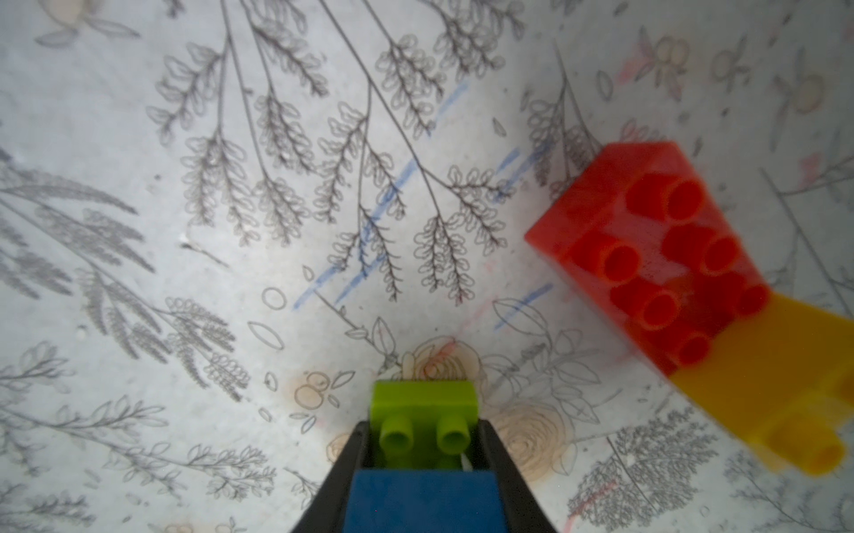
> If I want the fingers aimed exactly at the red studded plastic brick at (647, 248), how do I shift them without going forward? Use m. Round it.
0.05 metres right, 0.06 metres up
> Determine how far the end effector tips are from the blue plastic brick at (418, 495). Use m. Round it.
about 0.03 metres
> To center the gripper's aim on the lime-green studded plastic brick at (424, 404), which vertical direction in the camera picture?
up
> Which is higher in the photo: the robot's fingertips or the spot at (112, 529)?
the robot's fingertips
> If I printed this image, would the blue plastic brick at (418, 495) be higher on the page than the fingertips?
no
